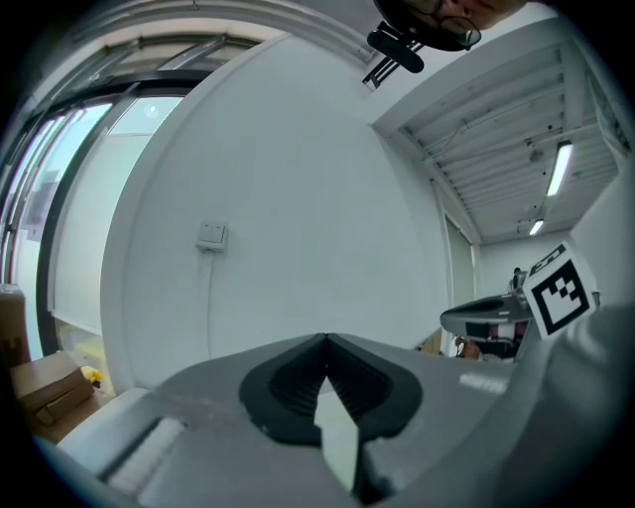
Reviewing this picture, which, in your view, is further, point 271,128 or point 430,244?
point 430,244

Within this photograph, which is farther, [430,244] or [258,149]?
[430,244]

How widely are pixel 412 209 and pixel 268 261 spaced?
3.587ft

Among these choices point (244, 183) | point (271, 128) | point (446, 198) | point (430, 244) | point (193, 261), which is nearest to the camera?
point (193, 261)

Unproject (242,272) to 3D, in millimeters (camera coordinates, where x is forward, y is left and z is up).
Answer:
(433, 246, -45)

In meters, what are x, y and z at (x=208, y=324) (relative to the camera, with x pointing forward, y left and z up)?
(0.358, 0.332, -0.198)

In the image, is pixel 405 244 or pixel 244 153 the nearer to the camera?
pixel 244 153

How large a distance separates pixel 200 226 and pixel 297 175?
41.2 centimetres

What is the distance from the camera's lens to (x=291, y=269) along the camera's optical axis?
1.679 feet

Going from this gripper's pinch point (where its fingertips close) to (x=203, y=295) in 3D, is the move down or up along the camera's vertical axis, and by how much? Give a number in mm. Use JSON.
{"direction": "down", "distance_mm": 56}

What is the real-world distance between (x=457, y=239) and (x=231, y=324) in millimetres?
3386

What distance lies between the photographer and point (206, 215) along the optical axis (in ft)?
1.295

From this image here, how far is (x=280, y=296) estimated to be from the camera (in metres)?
0.480

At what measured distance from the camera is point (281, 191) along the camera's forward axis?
529 mm

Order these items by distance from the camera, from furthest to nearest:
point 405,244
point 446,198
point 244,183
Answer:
point 446,198
point 405,244
point 244,183

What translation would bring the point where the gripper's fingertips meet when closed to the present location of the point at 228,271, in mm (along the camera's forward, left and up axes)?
(303, 292, 12)

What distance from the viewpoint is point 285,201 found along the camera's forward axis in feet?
1.744

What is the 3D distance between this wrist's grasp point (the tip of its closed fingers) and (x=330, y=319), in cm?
48.4

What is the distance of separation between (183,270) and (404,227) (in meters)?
1.132

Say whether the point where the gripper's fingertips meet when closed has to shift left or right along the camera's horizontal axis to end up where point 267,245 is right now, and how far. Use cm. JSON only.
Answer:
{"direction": "left", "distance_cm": 19.0}

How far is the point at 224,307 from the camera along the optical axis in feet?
1.283

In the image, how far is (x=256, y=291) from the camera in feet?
1.463

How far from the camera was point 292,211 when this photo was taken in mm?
542

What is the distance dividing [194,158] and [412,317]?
1.350 metres

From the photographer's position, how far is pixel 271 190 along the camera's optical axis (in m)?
0.511

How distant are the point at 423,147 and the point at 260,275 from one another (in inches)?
78.78

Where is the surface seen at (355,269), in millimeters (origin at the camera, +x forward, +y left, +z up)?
(651, -150, -51)
